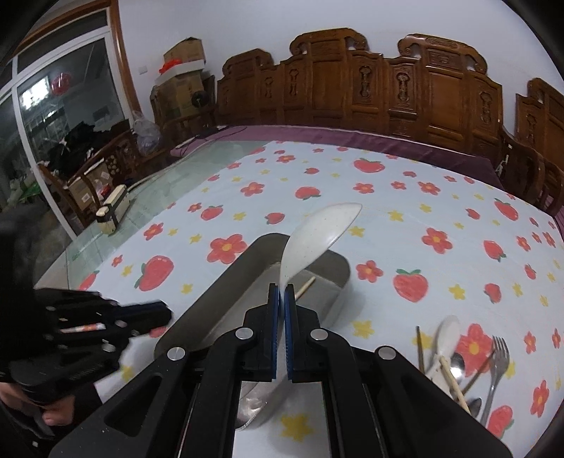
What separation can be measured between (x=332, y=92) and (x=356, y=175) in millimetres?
962

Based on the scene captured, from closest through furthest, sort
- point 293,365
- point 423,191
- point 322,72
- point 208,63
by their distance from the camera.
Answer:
point 293,365 < point 423,191 < point 322,72 < point 208,63

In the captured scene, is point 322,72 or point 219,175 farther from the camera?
point 322,72

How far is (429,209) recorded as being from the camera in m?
0.338

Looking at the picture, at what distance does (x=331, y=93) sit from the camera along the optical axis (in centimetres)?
107.9

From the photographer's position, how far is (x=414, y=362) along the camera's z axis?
16.8cm

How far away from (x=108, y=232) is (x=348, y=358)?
0.639 m

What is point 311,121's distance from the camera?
124.3cm

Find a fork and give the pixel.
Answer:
(497, 366)

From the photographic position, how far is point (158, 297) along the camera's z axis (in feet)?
0.951

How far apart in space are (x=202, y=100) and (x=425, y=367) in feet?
6.336

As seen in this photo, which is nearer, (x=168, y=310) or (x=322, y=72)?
(x=168, y=310)

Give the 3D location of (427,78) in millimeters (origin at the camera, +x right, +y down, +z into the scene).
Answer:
(765, -835, 701)

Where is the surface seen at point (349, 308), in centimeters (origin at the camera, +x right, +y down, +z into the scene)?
(8.0, 8.3, 23.6)

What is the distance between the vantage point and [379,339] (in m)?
0.200

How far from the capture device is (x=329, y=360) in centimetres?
6.5

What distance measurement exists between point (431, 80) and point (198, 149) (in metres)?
1.234

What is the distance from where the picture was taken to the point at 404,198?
1.215 ft
